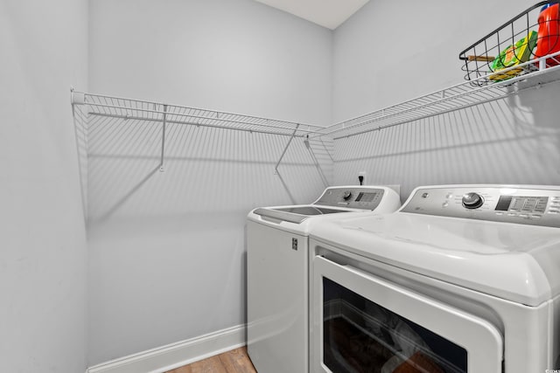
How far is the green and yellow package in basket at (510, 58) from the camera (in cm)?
85.0
